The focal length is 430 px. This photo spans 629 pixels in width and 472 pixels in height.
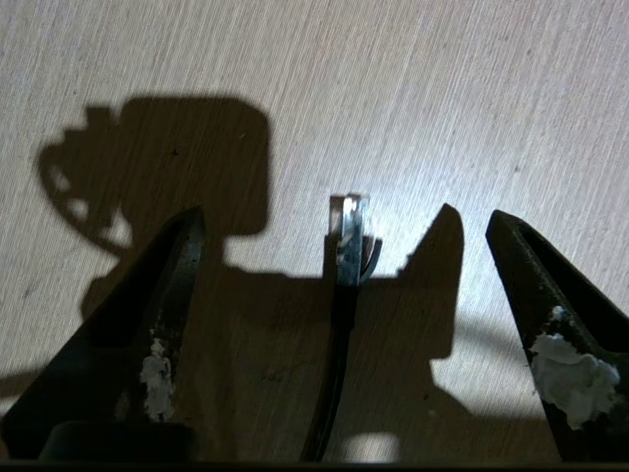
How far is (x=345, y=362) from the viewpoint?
15.7cm

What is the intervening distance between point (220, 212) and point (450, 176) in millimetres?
84

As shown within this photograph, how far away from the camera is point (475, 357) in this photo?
15.8 cm

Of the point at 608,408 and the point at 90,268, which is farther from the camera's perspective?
the point at 90,268

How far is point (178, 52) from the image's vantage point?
149mm

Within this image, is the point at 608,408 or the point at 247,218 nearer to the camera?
the point at 608,408

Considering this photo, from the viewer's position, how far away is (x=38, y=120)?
15.0cm

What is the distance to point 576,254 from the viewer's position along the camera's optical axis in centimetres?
15.5

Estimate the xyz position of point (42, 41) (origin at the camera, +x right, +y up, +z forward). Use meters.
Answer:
(-0.096, 0.069, 0.148)

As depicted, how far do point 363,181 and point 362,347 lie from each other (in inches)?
2.40

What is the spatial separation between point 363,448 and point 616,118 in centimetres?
15.3

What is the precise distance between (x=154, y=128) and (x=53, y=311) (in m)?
0.08

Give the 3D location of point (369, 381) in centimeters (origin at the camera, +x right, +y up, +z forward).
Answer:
(2.0, -5.4, 15.8)

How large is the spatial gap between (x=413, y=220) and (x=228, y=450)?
0.11 m

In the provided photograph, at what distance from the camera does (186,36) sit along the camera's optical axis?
0.488 feet

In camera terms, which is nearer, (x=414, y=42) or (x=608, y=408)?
(x=608, y=408)

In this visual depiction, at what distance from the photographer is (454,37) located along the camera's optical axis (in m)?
0.15

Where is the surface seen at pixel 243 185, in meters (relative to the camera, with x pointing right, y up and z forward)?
(-0.026, 0.018, 0.152)

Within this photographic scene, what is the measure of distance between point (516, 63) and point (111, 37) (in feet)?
0.47

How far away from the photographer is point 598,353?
0.251 feet

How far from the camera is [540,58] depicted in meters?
0.15
